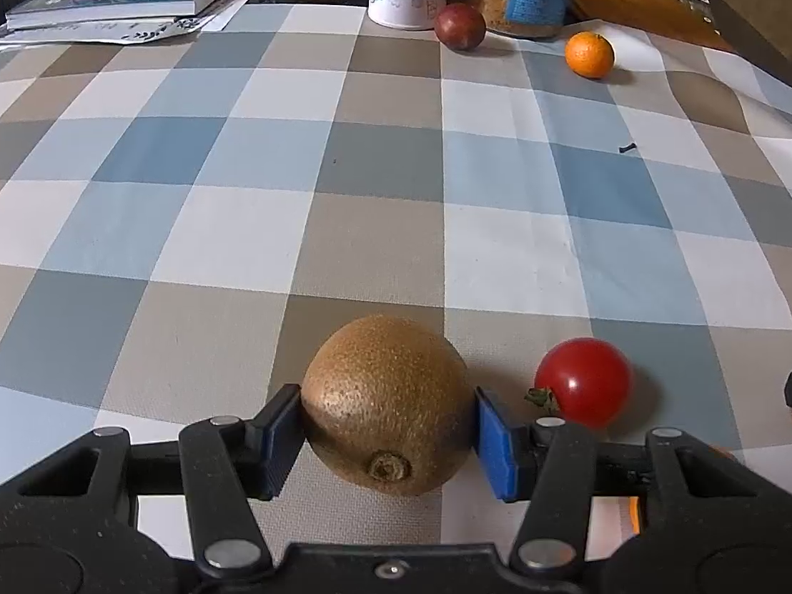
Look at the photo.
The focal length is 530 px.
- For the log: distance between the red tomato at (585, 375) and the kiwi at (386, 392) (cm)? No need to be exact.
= 8
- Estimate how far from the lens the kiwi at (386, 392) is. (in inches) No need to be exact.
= 5
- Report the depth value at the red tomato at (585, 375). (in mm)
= 166
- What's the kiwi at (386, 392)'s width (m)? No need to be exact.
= 0.04
